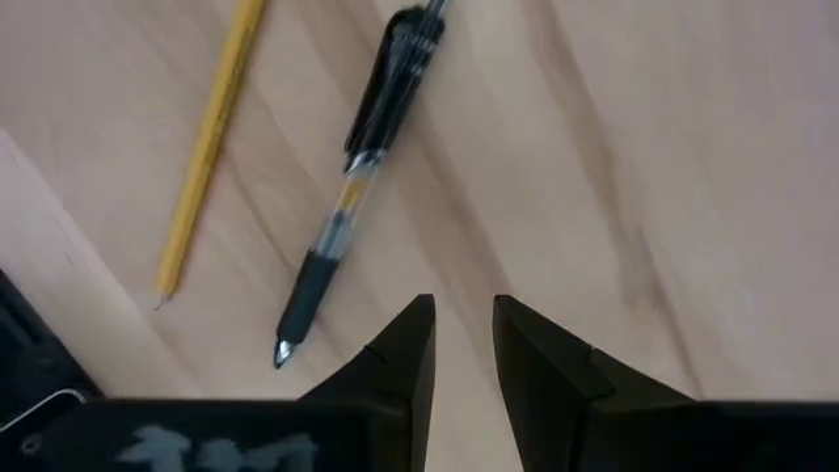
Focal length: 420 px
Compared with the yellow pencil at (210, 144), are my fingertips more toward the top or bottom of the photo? Bottom.
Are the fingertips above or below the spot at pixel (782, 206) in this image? Below.
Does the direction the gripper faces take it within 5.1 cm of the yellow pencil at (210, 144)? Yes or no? No.
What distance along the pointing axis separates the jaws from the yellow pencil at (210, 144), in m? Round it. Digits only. 0.05
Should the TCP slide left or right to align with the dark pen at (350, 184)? left
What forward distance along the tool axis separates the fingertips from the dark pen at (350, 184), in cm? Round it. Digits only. 4
